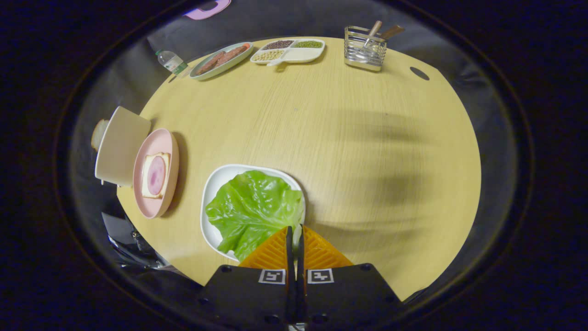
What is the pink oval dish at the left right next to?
a white box-like container
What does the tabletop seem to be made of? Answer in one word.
wood
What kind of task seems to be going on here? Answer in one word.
cooking
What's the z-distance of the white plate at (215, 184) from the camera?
192 millimeters.
